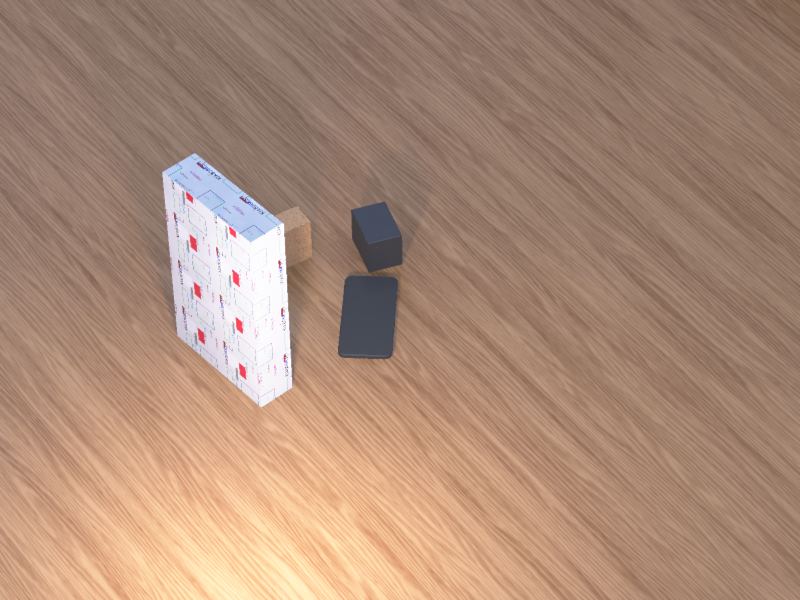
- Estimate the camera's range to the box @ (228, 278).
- 12.7 feet
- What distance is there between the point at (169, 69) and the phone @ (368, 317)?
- 2.1 feet
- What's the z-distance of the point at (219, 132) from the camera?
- 14.4 feet
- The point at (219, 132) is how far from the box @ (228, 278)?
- 1.9 feet
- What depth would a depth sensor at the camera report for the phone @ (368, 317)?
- 13.4 feet
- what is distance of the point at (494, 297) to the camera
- 13.6 feet
